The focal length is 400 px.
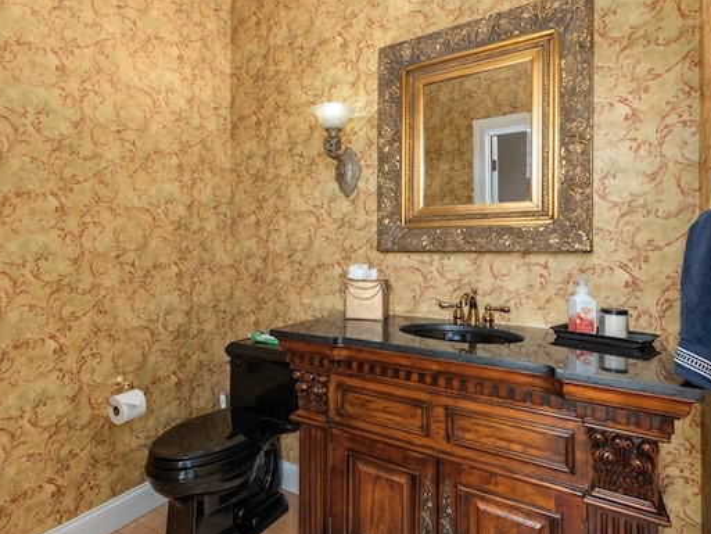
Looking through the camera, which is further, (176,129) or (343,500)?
(176,129)

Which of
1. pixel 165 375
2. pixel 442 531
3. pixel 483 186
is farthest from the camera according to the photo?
pixel 165 375

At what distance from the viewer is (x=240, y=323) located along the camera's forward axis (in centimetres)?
238

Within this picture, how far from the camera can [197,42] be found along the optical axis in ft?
7.24

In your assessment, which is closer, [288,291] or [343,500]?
[343,500]

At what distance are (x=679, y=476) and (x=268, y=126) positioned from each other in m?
2.32

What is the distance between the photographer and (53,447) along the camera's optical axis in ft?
5.39

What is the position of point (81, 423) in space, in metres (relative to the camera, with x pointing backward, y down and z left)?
(-1.73, 0.69, 1.22)

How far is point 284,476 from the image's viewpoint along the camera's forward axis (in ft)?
7.29

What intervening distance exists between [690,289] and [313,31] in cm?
196

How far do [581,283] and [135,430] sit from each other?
2.07 m

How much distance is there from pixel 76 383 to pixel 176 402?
21.8 inches

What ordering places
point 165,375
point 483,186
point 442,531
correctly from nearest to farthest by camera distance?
point 442,531 → point 483,186 → point 165,375

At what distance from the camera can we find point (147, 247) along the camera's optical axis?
1975 millimetres

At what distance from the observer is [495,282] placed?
166cm

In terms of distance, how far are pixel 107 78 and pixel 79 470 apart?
1772mm

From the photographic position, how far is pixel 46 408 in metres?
1.61

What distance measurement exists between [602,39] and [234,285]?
2.07 meters

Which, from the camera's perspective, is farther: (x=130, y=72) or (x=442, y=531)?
(x=130, y=72)

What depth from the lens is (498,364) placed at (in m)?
1.13

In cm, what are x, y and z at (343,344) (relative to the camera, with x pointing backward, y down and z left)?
(-139, 26, 5)

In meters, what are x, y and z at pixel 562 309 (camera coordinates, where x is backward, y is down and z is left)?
(-1.55, 0.16, -0.76)

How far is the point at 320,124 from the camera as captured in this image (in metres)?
2.02
